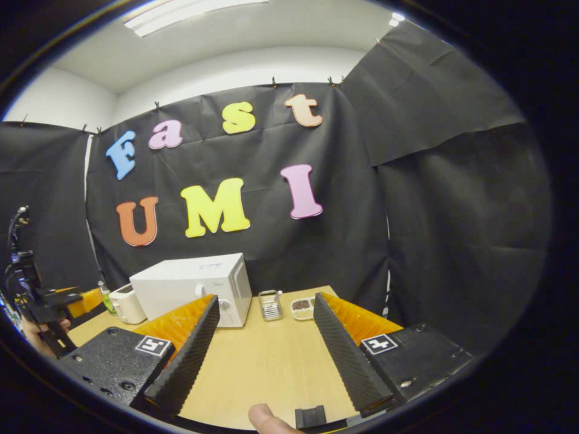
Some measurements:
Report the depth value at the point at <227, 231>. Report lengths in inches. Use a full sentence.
The distance between the lens and the point at <227, 231> is 38.2 inches.

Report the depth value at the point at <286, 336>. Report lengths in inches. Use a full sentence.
The distance between the lens and the point at <286, 336> is 20.4 inches.

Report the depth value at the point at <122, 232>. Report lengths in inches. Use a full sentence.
The distance between the lens and the point at <122, 232> is 32.2 inches.

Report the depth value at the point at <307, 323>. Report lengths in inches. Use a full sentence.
The distance between the lens and the point at <307, 323> is 22.8 inches.

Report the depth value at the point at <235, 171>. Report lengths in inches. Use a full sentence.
The distance between the lens and the point at <235, 171> is 38.8 inches.

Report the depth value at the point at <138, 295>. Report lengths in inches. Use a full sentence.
The distance between the lens and the point at <138, 295> is 20.5 inches.

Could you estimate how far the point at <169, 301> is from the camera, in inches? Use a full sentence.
From the lens, the point at <169, 301> is about 21.0 inches away.

